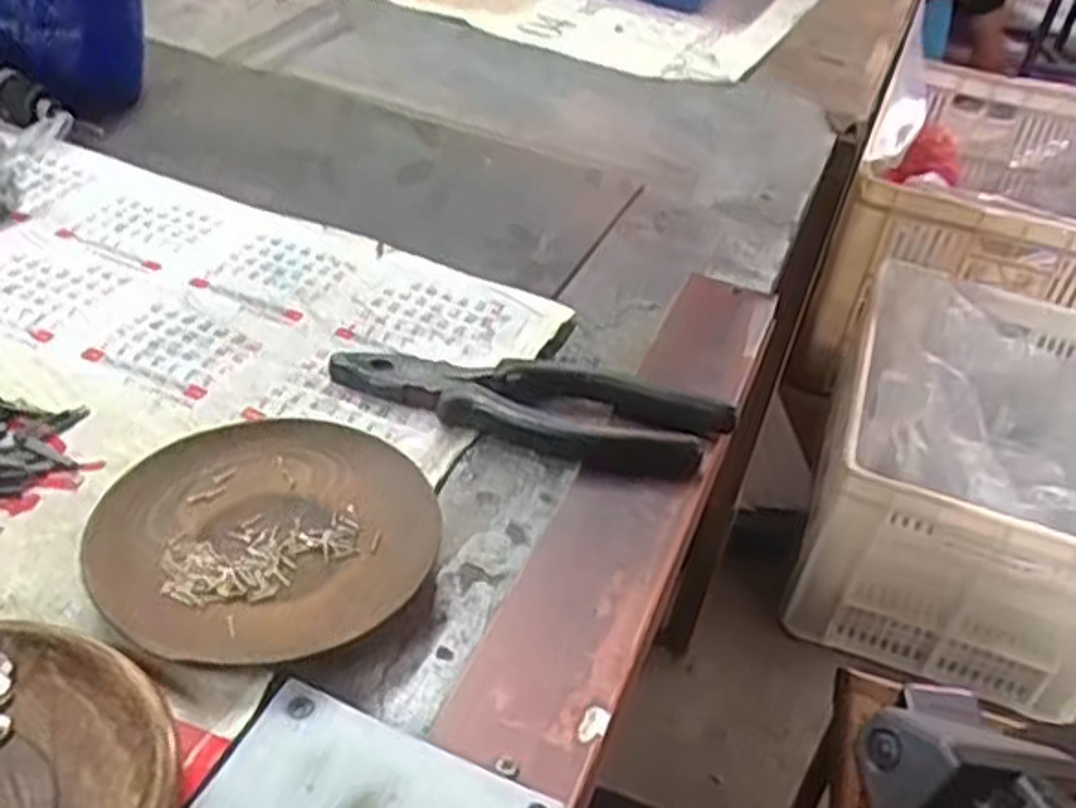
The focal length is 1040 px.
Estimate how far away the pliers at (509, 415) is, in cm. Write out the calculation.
Opposite edges: (330, 357), (704, 448)
Physical span parallel to the image plane ≈ 16.3 cm
Apparent span = √((704 − 330)² + (448 − 357)²) = 385 px
Distance from the camera = focal length × physical span ÷ apparent span = 1040 × 16.3 ÷ 385 = 44.0 cm
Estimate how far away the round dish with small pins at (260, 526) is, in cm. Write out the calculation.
Opposite edges: (80, 540), (441, 540)
Physical span parallel to the image plane ≈ 12.7 cm
Apparent span = 441 − 80 = 361 px
Distance from the camera = focal length × physical span ÷ apparent span = 1040 × 12.7 ÷ 361 = 36.6 cm
